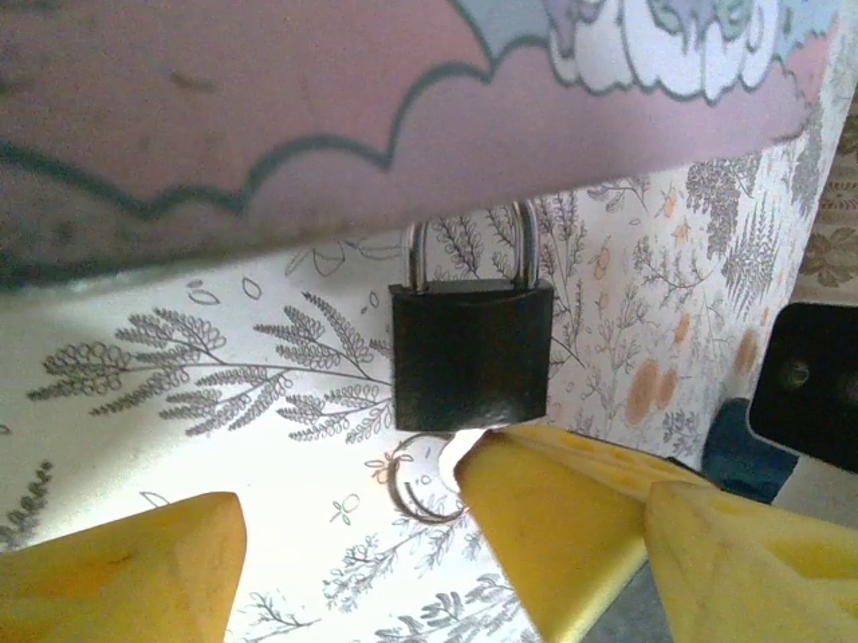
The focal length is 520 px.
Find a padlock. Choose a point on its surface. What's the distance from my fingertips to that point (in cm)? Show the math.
Where the fingertips would meet: pixel (443, 513), depth ≈ 9.4 cm
Padlock: pixel (472, 340), depth ≈ 9.5 cm
Ahead = object depth - fingertip depth = 9.5 - 9.4 = 0.1 cm
Right of the fingertips ≈ 0.5 cm
Down from the fingertips ≈ -3.1 cm
Straight-line distance = sqrt(ahead^2 + right^2 + down^2) = sqrt(0.1^2 + 0.5^2 + (-3.1)^2) = 3.1 cm
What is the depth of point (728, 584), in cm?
6.8
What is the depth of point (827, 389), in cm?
14.0
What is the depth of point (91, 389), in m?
0.094
